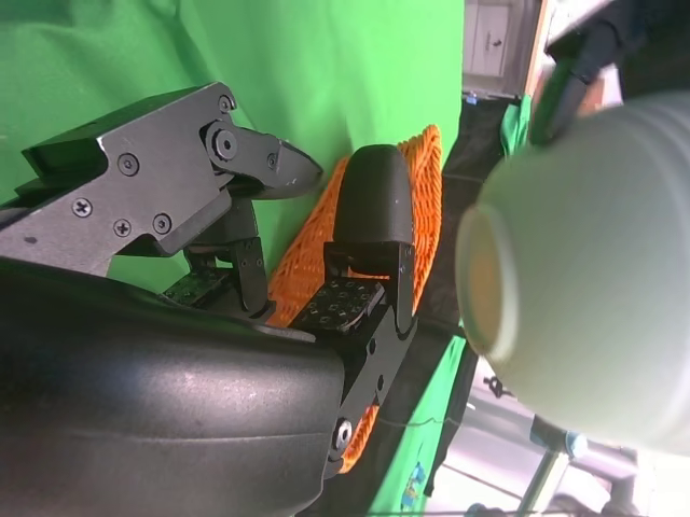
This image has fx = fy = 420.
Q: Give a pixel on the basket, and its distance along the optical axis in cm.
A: <313, 269>, 32.7 centimetres
